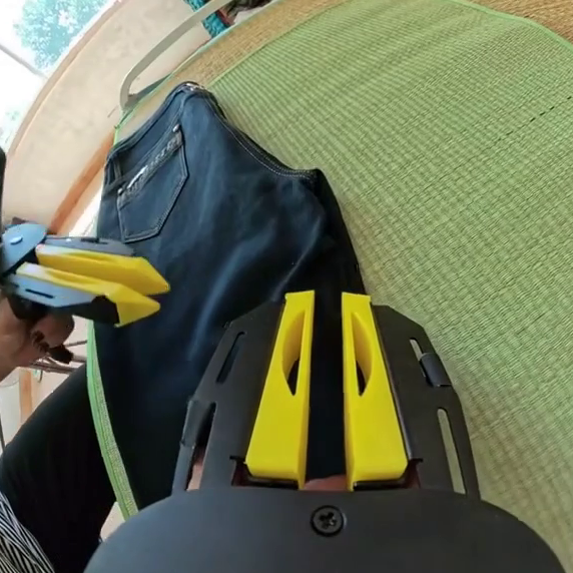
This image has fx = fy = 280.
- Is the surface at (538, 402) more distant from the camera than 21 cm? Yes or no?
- no
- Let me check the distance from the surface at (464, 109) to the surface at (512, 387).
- roughly 22.1 cm
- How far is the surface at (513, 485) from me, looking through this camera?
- roughly 9.9 cm
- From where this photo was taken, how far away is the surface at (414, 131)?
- roughly 20.1 cm
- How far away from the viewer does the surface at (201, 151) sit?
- roughly 28.0 cm
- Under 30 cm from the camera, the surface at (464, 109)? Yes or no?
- yes
